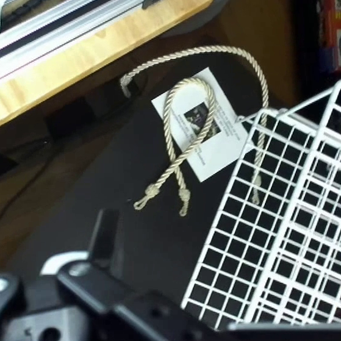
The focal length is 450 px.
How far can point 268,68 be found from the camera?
1.39 m

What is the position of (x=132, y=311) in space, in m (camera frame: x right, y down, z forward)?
(-0.008, 0.029, 0.091)

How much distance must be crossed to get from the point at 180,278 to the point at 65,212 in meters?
0.24

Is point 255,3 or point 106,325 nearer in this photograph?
point 106,325

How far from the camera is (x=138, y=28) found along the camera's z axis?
544 mm

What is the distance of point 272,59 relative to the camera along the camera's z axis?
1.39 meters

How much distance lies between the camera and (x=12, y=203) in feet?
3.99

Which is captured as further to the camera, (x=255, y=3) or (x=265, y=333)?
(x=255, y=3)

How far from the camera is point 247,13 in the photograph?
1380 millimetres

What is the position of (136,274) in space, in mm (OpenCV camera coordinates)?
(-60, 186, 794)

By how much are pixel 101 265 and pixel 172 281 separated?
709 mm

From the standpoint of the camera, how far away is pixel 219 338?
8.5cm

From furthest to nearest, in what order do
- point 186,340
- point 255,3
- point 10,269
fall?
point 255,3
point 10,269
point 186,340

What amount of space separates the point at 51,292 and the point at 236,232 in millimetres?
754

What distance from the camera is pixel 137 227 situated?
0.80 metres

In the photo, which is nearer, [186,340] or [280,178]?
[186,340]

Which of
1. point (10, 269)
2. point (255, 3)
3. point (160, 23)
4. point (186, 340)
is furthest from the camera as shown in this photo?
point (255, 3)

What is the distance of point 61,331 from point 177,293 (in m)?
0.72

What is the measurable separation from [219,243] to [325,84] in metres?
0.71

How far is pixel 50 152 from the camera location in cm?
123.1

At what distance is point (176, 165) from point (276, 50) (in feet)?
2.47

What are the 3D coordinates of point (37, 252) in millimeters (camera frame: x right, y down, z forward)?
(-230, 143, 765)

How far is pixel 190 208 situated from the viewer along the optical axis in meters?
0.82
